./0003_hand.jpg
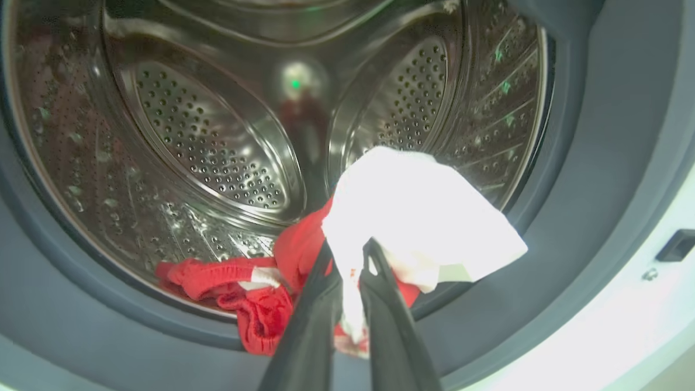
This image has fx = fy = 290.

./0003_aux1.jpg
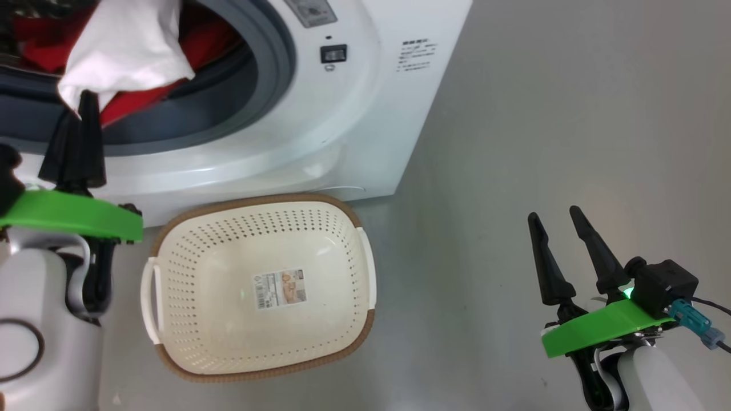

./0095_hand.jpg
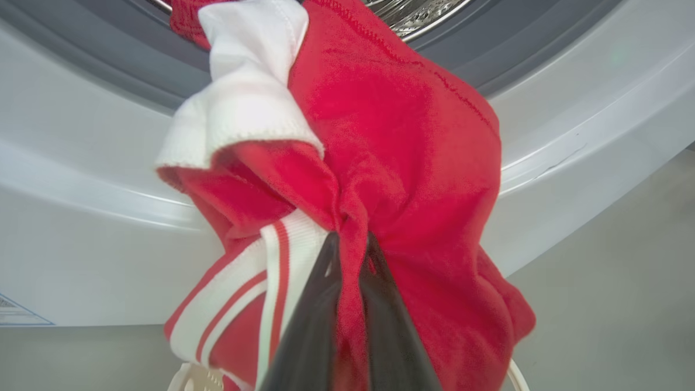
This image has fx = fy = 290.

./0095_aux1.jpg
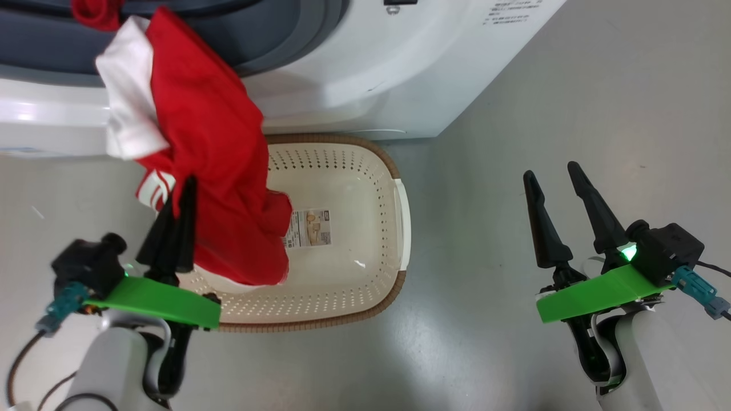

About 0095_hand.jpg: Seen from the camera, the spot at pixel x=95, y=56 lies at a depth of 12.5 centimetres.
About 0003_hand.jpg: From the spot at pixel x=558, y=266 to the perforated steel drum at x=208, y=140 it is 45.5 centimetres.
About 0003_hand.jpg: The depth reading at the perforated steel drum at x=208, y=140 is 43.9 centimetres.
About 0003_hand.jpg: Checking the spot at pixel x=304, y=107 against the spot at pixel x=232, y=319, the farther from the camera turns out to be the spot at pixel x=304, y=107.
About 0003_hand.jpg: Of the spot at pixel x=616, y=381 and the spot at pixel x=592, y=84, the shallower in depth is the spot at pixel x=592, y=84.
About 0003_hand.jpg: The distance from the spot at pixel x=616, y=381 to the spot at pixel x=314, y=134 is 42.8 centimetres.
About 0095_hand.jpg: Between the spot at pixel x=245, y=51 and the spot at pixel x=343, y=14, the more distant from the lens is the spot at pixel x=343, y=14.
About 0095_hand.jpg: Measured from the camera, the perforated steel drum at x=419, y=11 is 19.2 centimetres away.
